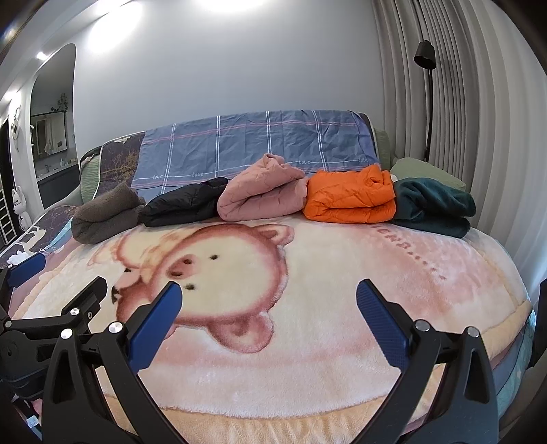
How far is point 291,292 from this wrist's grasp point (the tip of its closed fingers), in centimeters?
18.7

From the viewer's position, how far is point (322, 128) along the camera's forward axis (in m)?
1.18

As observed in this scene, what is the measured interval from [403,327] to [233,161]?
1.19 meters

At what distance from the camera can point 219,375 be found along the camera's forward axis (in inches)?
7.28

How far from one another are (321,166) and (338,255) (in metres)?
0.89

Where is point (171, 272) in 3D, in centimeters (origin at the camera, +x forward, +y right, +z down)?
(35.4, -18.3, 9.3)

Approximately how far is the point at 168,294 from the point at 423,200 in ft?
1.69

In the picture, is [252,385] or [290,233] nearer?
[252,385]

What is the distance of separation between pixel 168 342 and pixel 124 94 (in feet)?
5.92

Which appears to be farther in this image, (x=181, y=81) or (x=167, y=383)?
(x=181, y=81)

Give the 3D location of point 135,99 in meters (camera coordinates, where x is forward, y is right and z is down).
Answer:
(1.167, -1.037, -0.952)

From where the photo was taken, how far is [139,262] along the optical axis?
379 mm

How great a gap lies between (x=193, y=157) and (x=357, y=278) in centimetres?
113.3

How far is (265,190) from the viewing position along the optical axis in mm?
514

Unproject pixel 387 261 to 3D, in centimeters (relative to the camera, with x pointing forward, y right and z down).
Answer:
(32.4, 20.5, 6.7)

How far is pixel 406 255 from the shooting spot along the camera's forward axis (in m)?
0.32

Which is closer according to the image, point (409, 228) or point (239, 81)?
point (409, 228)

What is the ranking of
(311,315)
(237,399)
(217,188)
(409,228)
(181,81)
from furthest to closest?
(181,81)
(217,188)
(409,228)
(311,315)
(237,399)

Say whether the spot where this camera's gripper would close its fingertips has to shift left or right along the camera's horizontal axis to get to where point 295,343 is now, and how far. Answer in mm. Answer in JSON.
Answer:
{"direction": "right", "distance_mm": 29}

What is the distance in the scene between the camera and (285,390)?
16.8 centimetres

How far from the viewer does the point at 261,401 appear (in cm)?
15.7

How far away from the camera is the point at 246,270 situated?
0.35 metres

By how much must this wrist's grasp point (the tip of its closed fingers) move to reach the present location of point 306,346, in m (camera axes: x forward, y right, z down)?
(0.089, 0.042, 0.111)

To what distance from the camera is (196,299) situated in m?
0.29

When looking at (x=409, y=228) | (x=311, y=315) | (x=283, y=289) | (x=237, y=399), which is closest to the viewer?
(x=237, y=399)

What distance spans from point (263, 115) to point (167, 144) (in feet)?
2.06

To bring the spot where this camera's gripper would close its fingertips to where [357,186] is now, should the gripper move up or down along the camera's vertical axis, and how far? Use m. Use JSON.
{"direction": "up", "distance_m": 0.119}
